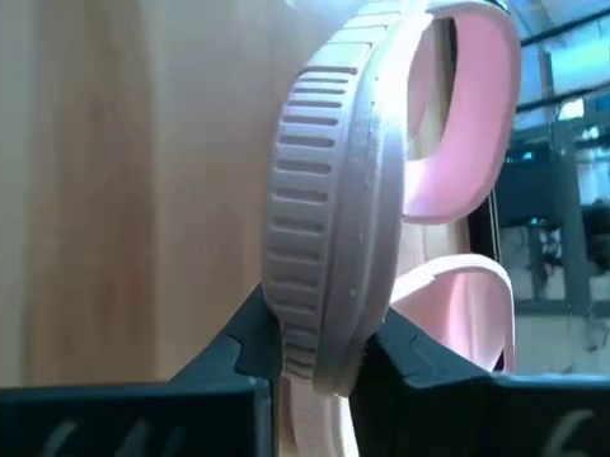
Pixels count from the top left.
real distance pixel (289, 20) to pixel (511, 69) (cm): 12.4
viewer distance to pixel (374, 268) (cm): 7.6
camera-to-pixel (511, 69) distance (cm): 15.2
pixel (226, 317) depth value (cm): 17.1
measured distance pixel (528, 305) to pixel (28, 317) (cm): 326.8
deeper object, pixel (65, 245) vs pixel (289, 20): pixel (289, 20)
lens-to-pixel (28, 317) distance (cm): 11.5
